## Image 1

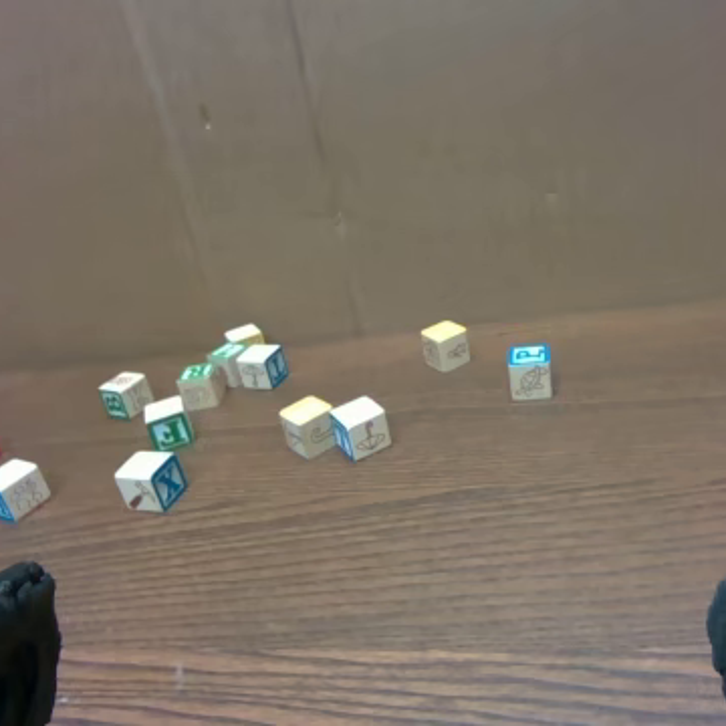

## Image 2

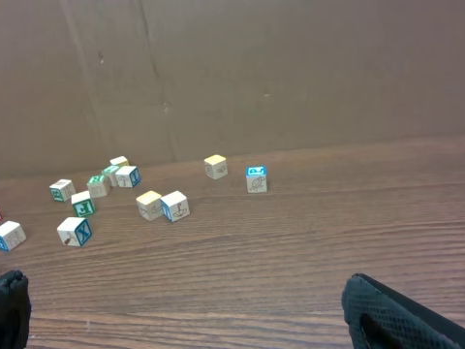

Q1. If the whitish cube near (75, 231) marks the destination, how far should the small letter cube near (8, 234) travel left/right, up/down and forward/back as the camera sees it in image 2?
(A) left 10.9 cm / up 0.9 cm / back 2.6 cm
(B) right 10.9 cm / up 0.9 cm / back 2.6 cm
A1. (B) right 10.9 cm / up 0.9 cm / back 2.6 cm

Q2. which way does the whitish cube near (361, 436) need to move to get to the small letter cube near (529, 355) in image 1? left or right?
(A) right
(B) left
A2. (A) right

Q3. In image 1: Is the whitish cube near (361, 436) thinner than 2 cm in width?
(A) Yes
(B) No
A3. (B) No

